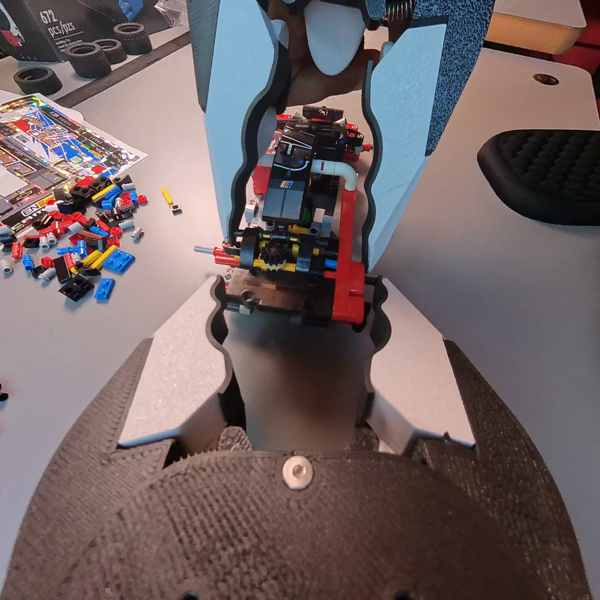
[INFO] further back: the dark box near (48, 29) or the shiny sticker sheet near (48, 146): the dark box
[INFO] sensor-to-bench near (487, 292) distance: 19.4 centimetres
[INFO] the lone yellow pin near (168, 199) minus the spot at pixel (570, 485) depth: 8.7 centimetres
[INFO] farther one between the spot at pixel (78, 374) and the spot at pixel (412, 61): the spot at pixel (78, 374)
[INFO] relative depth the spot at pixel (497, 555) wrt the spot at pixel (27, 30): -27.8 centimetres
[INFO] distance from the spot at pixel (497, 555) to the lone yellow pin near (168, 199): 26.9 centimetres
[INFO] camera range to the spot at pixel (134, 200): 22.0 centimetres
